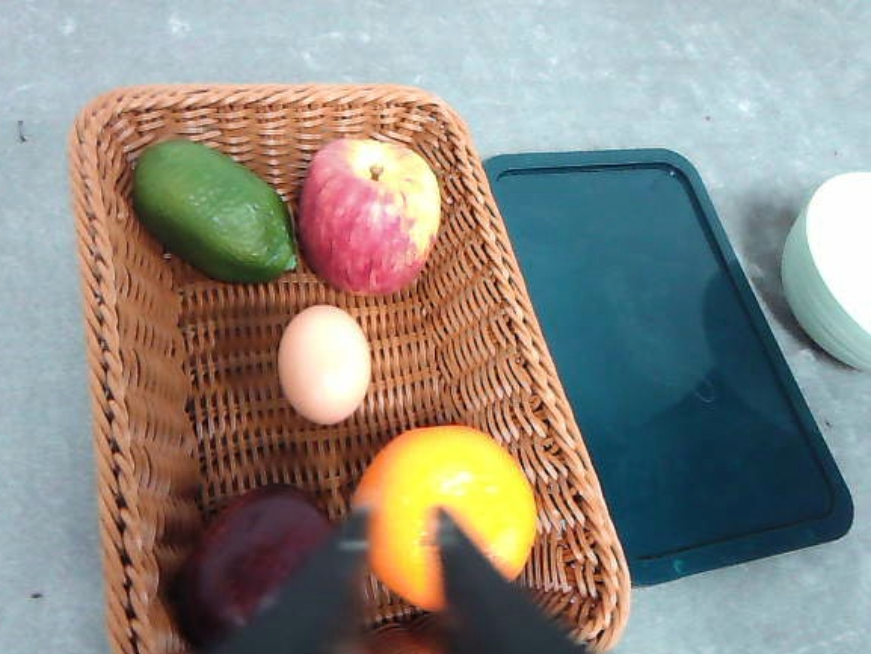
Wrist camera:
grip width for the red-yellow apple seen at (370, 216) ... 0.068 meters
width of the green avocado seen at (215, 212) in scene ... 0.053 meters
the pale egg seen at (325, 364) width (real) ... 0.042 meters
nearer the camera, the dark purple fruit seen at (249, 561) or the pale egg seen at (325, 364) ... the dark purple fruit
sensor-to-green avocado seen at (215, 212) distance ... 0.317 meters
